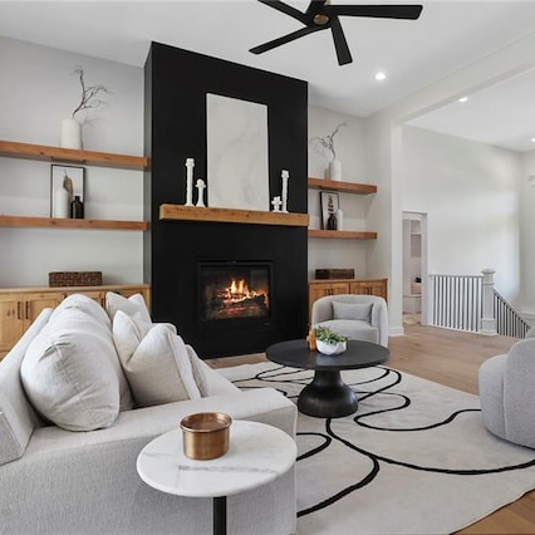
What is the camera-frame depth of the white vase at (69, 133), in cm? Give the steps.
Edges: (70, 117), (70, 149)
Actual size across the view ≈ 34.2 cm
Size in pixels = 149 − 117 = 32 px
Focal length ≈ 430 px
Distance = focal length × actual size / size in pixels = 430 × 34.2 / 32 = 459.6 cm
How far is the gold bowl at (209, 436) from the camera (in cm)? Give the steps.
Edges: (179, 423), (232, 423)
Actual size across the view ≈ 15.3 cm
Size in pixels = 232 − 179 = 53 px
Distance = focal length × actual size / size in pixels = 430 × 15.3 / 53 = 124.1 cm
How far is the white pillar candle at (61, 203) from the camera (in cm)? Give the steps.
Edges: (62, 187), (60, 218)
Actual size across the view ≈ 32.6 cm
Size in pixels = √((62 − 60)² + (218 − 187)²) = 31 px
Distance = focal length × actual size / size in pixels = 430 × 32.6 / 31 = 452.2 cm
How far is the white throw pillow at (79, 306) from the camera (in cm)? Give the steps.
Edges: (50, 315), (110, 322)
Actual size across the view ≈ 35.2 cm
Size in pixels = √((110 − 50)² + (322 − 315)²) = 60 px
Distance = focal length × actual size / size in pixels = 430 × 35.2 / 60 = 252.3 cm
